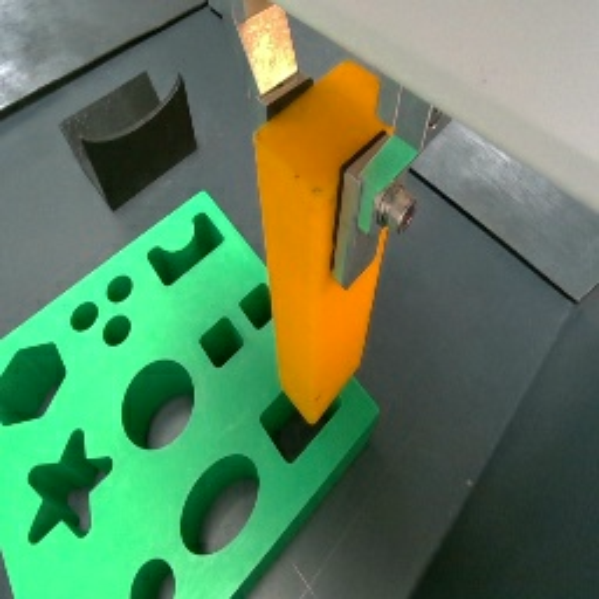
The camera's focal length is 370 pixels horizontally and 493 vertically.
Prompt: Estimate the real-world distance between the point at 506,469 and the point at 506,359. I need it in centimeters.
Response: 9.4 centimeters

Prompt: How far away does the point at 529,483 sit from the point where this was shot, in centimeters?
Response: 23.5 centimeters

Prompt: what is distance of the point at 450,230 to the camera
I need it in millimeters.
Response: 400 millimeters

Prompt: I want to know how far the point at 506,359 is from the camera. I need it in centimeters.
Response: 33.3 centimeters

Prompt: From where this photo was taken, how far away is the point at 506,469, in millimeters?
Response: 265 millimeters

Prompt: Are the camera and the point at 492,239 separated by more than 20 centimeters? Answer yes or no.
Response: Yes

